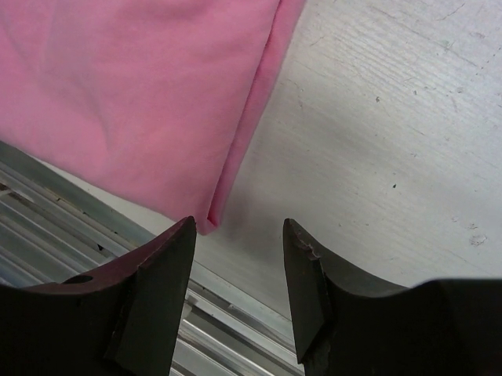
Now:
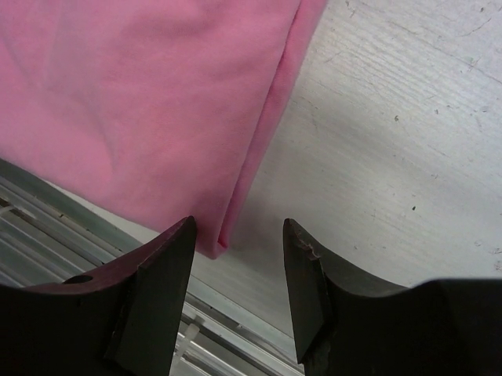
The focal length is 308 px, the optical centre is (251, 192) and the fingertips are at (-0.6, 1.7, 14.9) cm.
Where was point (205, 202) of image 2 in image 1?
[195, 179]
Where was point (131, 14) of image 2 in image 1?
out of view
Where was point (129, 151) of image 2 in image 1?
[123, 131]
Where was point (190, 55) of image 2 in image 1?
[181, 37]
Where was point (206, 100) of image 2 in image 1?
[197, 80]
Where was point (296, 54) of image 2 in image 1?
[282, 37]
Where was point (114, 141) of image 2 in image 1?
[108, 121]
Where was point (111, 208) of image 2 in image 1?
[106, 187]
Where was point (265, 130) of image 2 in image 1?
[253, 110]
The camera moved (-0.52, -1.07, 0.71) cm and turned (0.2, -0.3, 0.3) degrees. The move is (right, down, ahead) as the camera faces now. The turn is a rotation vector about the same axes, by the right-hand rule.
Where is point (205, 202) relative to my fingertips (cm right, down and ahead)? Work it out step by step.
Same point in image 1: (195, 179)
Lens distortion: small
Corrected for the turn = (195, 179) rotated by (-0.2, 0.3, -0.3) degrees = (197, 180)
Parallax in y = 180 - 202 = -22 px
Pixels from centre = 180 - 192 = -12 px
Depth = (focal length × move down - pixels from centre × move ahead) / parallax = (308 × (-1.07) - (-12) × 0.71) / (-22) = (-329.56 - (-8.52)) / (-22) = -321.04 / (-22) = 14.6 cm
Right of the camera = (x - centre x) × depth / focal length = (205 - 251) × 14.6 / 308 = -2.2 cm
Down from the camera = (y - centre y) × depth / focal length = (202 - 192) × 14.6 / 308 = 0.5 cm
From the fingertips = (right, down, depth) - fingertips = (-2.2, 0.5, 14.6) - (-0.6, 1.7, 14.9) = (-1.6, -1.2, -0.3) cm
Between the fingers? maybe
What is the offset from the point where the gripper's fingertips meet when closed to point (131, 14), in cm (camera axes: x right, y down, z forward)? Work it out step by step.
Same point in image 1: out of view, so can't triangulate
Estimated depth ≈ 13.3 cm
Right of the camera = (x - centre x) × depth / focal length = (131 - 251) × 13.3 / 308 = -5.2 cm
Down from the camera = (y - centre y) × depth / focal length = (14 - 192) × 13.3 / 308 = -7.7 cm
From the fingertips = (right, down, depth) - fingertips = (-5.2, -7.7, 13.3) - (-0.6, 1.7, 14.9) = (-4.6, -9.4, -1.6) cm
Between the fingers? no
